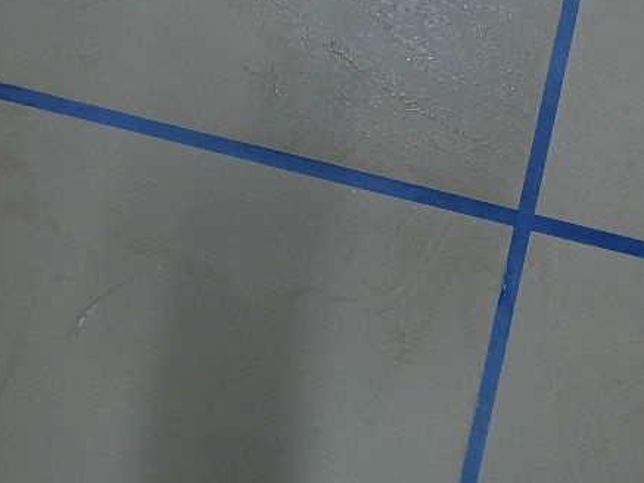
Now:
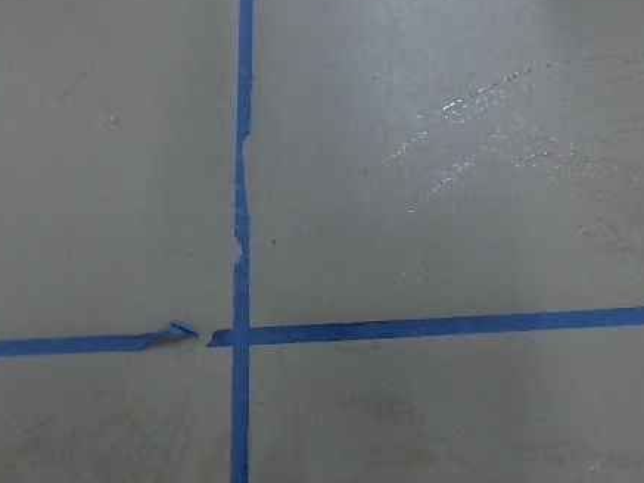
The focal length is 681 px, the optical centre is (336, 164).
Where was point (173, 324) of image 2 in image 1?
out of view
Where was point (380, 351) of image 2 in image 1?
[21, 115]
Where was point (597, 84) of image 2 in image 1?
out of view
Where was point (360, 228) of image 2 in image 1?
[45, 2]
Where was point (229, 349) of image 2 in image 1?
out of view
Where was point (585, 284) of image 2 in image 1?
[225, 113]
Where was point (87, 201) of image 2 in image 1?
out of view
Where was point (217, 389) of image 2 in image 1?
out of view
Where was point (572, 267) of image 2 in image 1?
[221, 95]
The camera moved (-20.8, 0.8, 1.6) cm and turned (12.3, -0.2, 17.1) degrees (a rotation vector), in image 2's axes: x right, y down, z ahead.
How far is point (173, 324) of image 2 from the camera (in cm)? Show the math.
Match in image 1: out of view, so can't triangulate
Depth by eye: about 41.5 cm
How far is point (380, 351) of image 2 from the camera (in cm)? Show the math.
Match in image 1: (21, 115)
Lens distortion: small
Without the rotation = (21, 115) rotated by (-12.3, 0.2, -17.1) degrees = (38, 357)
Disparity in x = 38 - 380 = -342 px
Pixels from centre = 38 - 336 = -298 px
Depth = (focal length * move right - pixels from centre * move ahead) / disparity = (681 * (-20.8) - (-298) * 1.6) / (-342) = (-14164.8 - (-476.8)) / (-342) = -13688 / (-342) = 40.0 cm
